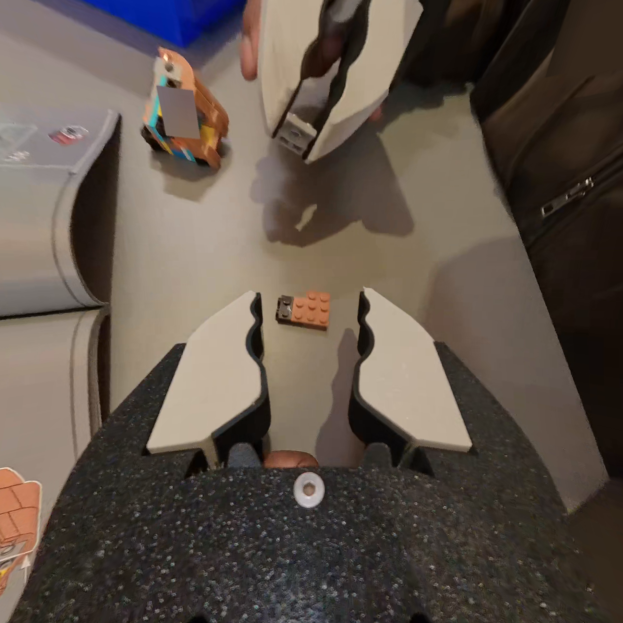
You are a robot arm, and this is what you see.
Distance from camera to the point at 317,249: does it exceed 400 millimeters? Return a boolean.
false
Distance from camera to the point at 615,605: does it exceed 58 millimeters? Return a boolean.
true
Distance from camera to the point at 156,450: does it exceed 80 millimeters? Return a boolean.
false
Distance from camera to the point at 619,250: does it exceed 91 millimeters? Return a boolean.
true
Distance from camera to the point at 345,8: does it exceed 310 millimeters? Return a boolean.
false
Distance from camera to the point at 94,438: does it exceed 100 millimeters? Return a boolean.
false
